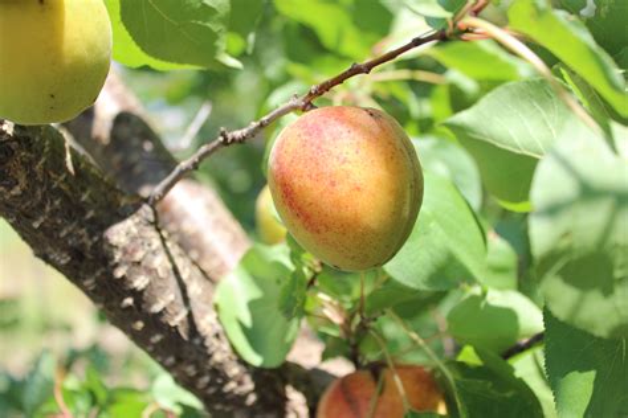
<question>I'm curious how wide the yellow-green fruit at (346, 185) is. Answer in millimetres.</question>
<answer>48 mm.</answer>
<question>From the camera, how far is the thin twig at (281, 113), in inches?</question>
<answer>14.0 in.</answer>
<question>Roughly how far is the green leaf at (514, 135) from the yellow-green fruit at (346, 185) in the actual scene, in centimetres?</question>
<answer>7.4 cm.</answer>
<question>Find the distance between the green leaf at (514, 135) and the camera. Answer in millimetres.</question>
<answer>381 mm.</answer>
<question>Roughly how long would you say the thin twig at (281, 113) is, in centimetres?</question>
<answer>10.7 cm.</answer>
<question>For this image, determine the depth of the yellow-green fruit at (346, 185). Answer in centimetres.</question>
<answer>33.4 cm.</answer>
